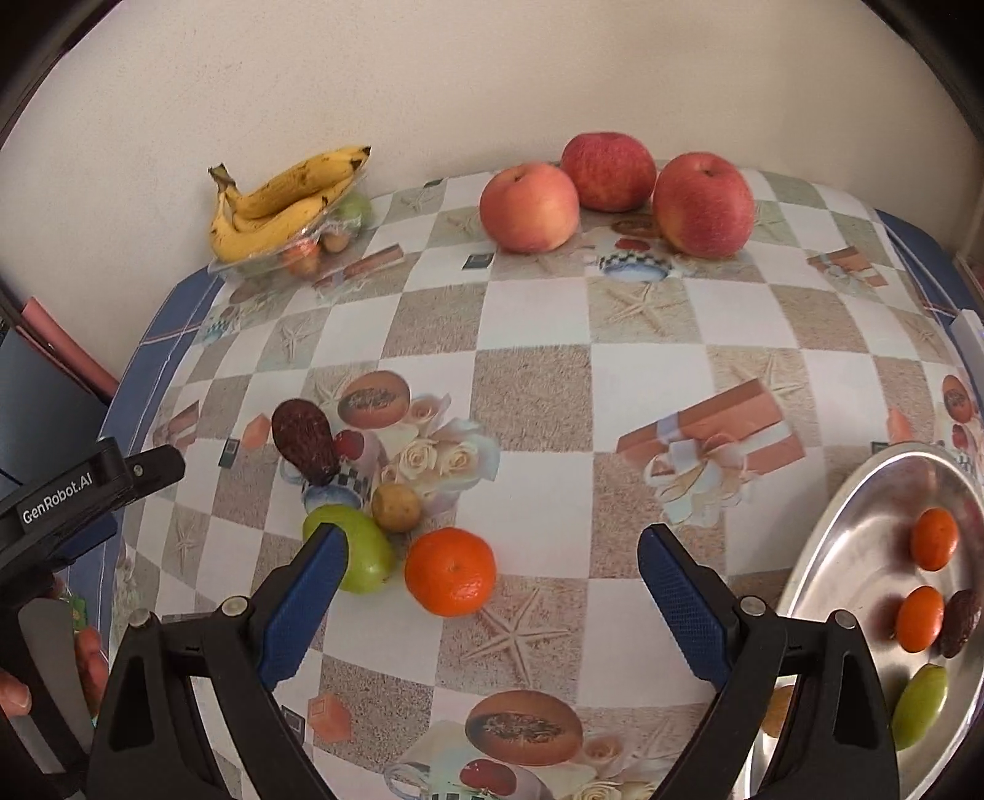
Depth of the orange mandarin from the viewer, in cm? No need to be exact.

14

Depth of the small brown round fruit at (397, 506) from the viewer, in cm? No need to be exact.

17

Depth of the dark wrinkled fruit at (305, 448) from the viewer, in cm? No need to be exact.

20

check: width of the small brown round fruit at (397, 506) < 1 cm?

no

